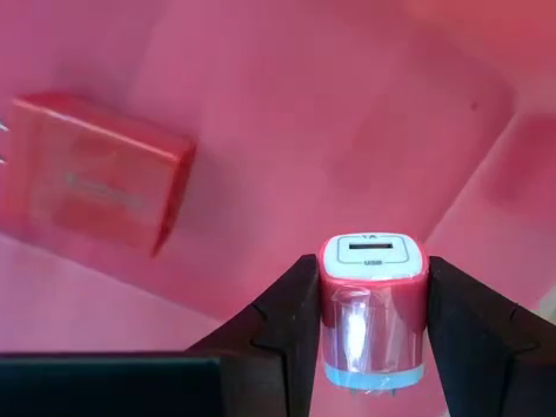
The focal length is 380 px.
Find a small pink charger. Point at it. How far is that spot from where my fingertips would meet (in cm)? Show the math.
Where the fingertips would meet: pixel (370, 281), depth ≈ 11.0 cm
Small pink charger: pixel (373, 311), depth ≈ 9.4 cm
Ahead = object depth − fingertip depth = 9.4 − 11.0 = -1.6 cm
Right of the fingertips ≈ -0.1 cm
Down from the fingertips ≈ 0.5 cm
Straight-line distance = √(ahead² + right² + down²) = √((-1.6)² + (-0.1)² + 0.5²) = 1.7 cm
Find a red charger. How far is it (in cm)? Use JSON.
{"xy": [89, 173], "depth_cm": 13.2}
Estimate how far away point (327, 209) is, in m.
0.175
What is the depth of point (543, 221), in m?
0.186
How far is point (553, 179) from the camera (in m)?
0.178
